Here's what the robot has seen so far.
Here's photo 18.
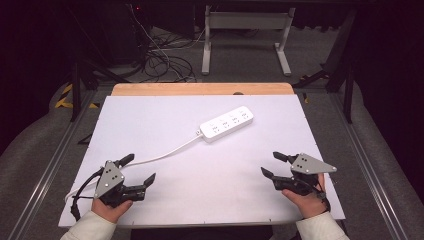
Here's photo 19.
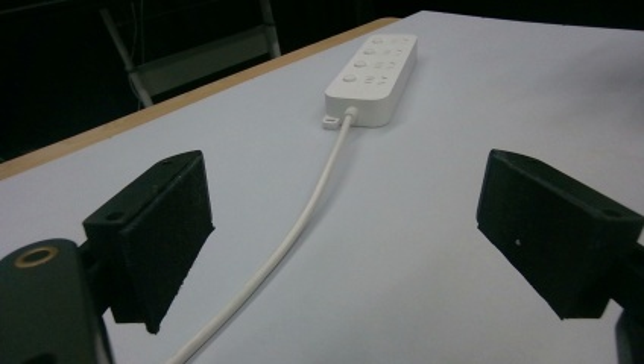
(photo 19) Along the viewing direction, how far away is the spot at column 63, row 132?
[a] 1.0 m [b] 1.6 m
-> [b] 1.6 m
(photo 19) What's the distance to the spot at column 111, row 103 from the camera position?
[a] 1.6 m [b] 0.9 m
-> [a] 1.6 m
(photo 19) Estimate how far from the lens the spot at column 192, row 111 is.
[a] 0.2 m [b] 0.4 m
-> [b] 0.4 m
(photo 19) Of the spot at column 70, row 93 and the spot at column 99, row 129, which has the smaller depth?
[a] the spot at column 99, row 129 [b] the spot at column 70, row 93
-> [a] the spot at column 99, row 129
